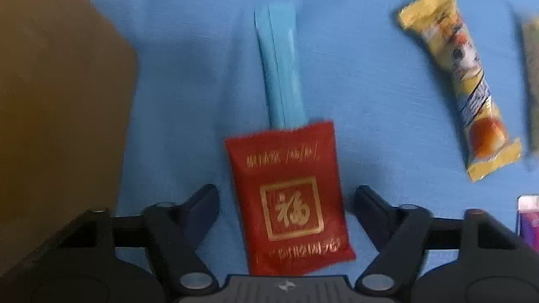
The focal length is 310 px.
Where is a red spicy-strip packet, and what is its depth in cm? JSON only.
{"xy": [285, 172], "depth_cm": 15.3}
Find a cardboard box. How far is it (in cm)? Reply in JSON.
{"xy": [50, 73], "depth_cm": 8.6}
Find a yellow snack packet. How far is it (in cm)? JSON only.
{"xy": [433, 17], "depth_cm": 16.8}
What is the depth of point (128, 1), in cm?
18.4
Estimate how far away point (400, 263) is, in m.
0.065
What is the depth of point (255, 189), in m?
0.152
